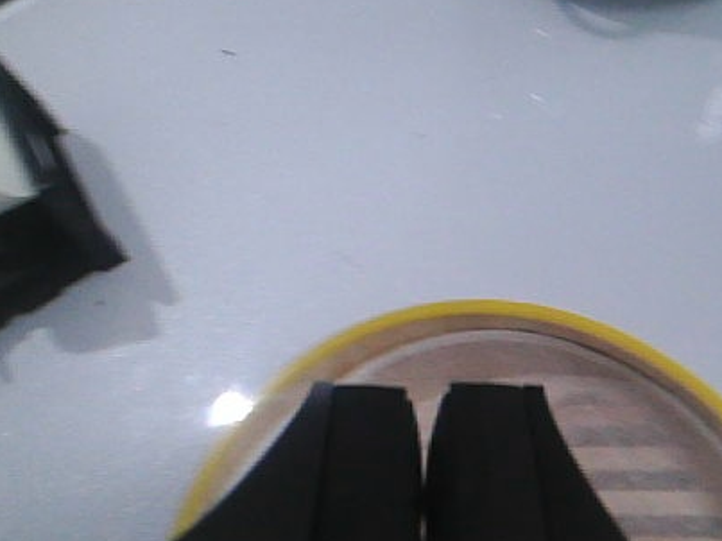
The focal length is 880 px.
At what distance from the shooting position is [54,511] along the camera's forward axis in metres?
0.455

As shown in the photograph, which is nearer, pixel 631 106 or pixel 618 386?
pixel 618 386

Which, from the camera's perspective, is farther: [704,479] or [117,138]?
[117,138]

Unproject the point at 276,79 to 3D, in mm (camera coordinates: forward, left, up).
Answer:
(550, 52, 119)

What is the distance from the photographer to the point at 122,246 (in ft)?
1.696

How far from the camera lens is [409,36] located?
545mm

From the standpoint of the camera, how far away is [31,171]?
454 mm

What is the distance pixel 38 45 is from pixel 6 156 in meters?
0.178

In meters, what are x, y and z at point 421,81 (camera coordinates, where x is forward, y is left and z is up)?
(0.528, -0.037, 0.115)

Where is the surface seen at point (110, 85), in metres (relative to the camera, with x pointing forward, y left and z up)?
(0.573, 0.159, 0.118)

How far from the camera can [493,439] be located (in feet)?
0.335

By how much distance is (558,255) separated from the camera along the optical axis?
0.460 metres

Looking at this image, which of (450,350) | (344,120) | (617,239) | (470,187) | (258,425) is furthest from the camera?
(344,120)

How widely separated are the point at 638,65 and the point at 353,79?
0.170m

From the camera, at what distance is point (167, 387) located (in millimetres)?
472

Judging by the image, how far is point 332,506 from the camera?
0.091 metres

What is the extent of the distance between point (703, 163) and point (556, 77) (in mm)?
100

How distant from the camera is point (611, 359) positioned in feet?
1.077

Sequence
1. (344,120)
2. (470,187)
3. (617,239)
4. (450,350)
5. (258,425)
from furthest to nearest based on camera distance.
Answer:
(344,120), (470,187), (617,239), (450,350), (258,425)

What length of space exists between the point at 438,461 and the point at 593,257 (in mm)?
367

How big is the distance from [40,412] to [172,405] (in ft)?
0.239

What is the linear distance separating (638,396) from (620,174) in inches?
7.10

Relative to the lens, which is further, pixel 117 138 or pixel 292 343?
pixel 117 138
